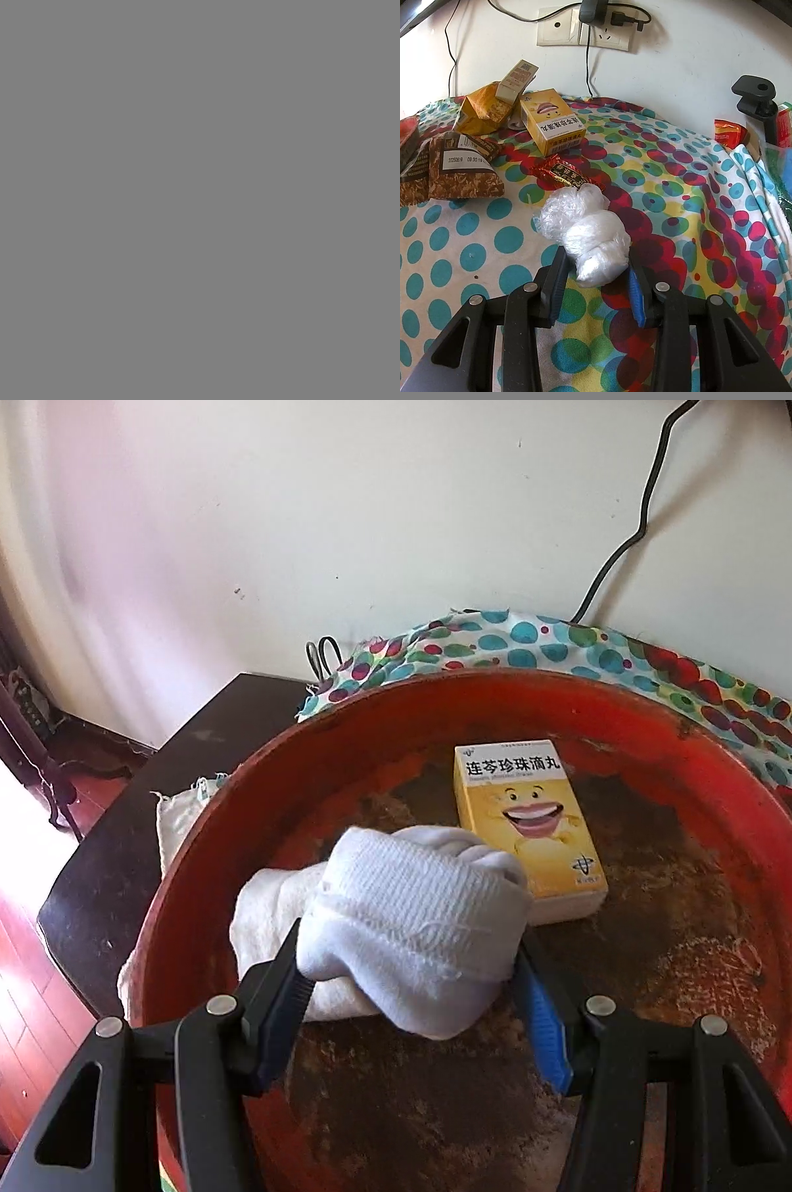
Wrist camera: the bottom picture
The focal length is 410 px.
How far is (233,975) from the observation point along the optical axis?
0.155 meters

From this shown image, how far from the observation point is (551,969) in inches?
3.35

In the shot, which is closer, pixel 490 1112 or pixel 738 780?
pixel 490 1112

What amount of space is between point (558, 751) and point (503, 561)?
0.703 ft

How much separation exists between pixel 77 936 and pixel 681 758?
0.565 metres

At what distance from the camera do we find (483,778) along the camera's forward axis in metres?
0.179

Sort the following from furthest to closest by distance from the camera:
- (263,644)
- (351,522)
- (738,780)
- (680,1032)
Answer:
(263,644) → (351,522) → (738,780) → (680,1032)

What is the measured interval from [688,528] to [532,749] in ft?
0.870

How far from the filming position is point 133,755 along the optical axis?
1.153 metres

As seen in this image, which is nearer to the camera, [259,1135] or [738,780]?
[259,1135]

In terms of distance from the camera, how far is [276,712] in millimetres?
520

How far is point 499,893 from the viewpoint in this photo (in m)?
0.087

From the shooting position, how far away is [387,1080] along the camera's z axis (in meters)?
0.125

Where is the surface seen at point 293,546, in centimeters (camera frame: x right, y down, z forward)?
(-12.3, -29.7, 40.1)

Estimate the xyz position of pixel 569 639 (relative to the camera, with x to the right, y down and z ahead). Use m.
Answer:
(0.143, -0.133, 0.298)

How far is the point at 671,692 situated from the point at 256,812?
321 mm

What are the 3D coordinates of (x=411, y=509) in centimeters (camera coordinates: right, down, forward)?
(1.2, -27.9, 31.9)

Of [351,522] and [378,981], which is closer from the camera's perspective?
[378,981]

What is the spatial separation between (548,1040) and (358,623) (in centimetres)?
46.6

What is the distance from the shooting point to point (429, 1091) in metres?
0.122

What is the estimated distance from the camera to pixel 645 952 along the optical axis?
0.147m

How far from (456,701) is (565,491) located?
0.750ft

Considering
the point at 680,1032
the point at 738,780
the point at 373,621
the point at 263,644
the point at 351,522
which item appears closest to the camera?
the point at 680,1032
